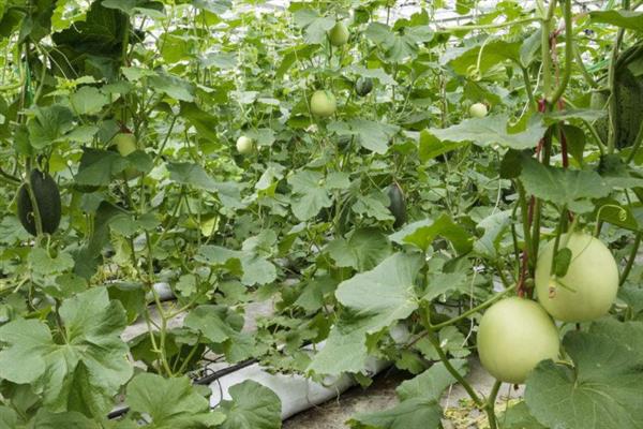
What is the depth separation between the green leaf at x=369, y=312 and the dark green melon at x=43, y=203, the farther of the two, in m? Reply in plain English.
By about 0.61 m.
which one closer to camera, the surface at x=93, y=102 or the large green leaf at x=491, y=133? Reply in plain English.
The large green leaf at x=491, y=133, I think.
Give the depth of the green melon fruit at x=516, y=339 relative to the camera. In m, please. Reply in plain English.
Approximately 1.55 m.
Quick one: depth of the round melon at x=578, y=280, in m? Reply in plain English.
The camera is 1.52 m from the round melon at x=578, y=280.
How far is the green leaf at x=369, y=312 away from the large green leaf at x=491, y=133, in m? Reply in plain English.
They're about 0.40 m apart.
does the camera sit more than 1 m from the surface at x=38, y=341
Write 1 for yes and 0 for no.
1
